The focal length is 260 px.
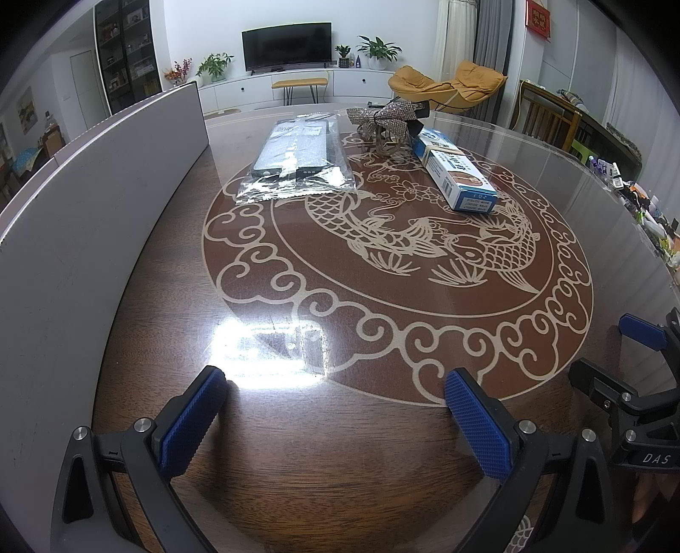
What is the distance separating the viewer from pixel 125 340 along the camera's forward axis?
0.122 m

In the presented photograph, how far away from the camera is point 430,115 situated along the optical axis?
381 millimetres

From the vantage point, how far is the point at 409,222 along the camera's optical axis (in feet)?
0.584

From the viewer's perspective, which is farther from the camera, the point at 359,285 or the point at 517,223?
the point at 517,223

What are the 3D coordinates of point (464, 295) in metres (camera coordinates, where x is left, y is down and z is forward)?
(-0.078, 0.001, 0.139)

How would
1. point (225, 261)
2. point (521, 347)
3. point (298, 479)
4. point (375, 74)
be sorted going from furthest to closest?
1. point (375, 74)
2. point (225, 261)
3. point (521, 347)
4. point (298, 479)

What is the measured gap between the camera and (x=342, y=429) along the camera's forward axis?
0.100 meters

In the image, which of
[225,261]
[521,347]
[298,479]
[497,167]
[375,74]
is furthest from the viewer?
[375,74]

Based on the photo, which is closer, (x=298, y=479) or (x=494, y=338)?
(x=298, y=479)

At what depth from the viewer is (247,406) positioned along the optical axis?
105 mm

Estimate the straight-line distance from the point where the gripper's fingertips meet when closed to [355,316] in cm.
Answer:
2.6

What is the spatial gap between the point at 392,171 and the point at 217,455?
0.254 metres

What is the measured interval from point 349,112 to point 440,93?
1757 millimetres

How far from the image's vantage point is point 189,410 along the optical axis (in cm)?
7.4

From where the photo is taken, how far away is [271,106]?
7.423ft

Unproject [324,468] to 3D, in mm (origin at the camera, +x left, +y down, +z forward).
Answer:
(3, 71, 89)

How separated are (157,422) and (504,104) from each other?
2933 millimetres

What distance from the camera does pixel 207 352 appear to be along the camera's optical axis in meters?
0.120

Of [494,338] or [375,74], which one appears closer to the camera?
[494,338]

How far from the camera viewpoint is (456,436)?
0.094 metres

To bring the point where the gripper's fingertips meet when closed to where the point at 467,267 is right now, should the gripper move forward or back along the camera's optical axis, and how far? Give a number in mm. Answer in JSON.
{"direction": "forward", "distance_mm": 22}

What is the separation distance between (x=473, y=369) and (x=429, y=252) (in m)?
0.079

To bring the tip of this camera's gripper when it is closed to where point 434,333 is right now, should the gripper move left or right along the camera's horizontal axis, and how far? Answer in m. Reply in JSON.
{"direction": "right", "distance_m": 0.053}

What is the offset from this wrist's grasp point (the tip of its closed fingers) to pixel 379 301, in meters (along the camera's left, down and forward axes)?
(-0.026, -0.031, 0.007)

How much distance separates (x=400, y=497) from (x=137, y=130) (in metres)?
0.286

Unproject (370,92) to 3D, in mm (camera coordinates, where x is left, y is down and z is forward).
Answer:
(-411, -2125, 2133)

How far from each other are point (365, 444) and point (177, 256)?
16.6 centimetres
